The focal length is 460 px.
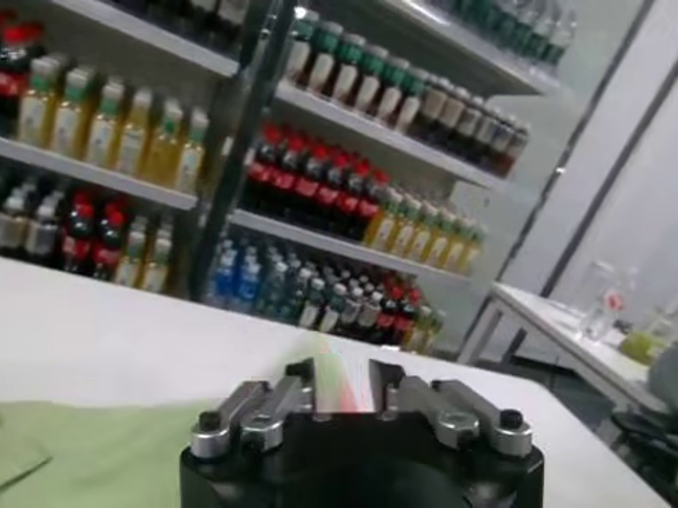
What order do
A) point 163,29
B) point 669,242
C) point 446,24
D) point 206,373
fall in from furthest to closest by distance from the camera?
point 669,242 > point 446,24 > point 163,29 > point 206,373

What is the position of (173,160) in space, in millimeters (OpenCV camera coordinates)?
(-425, -238, 1148)

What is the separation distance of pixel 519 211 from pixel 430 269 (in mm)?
347

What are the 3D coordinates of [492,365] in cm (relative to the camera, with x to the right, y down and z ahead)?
(90.2, 65.6, 271.6)

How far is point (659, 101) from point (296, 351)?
265.7 cm

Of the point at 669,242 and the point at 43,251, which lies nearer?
the point at 43,251

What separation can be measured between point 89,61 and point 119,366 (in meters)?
1.17

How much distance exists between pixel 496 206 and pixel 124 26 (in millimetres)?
1232

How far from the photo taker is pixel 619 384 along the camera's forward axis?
1.03 meters

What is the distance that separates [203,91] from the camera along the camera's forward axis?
1.36m

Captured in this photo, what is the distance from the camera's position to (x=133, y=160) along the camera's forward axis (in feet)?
3.63

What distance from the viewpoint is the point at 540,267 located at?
2.58 metres

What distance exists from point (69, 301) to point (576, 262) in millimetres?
2745

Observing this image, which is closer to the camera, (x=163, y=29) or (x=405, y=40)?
(x=163, y=29)

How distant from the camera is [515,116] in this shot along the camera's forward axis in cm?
158.8

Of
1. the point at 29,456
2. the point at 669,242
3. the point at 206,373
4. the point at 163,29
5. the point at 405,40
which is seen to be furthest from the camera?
the point at 669,242

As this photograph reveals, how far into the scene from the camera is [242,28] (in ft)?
3.67

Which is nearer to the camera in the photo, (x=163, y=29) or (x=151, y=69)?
(x=163, y=29)

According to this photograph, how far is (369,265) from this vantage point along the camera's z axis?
169.5 centimetres

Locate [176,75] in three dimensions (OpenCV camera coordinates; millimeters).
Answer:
(-481, -526, 1324)

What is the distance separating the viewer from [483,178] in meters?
1.48

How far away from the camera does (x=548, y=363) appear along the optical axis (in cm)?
285.3

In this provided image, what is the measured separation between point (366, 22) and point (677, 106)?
6.462 ft
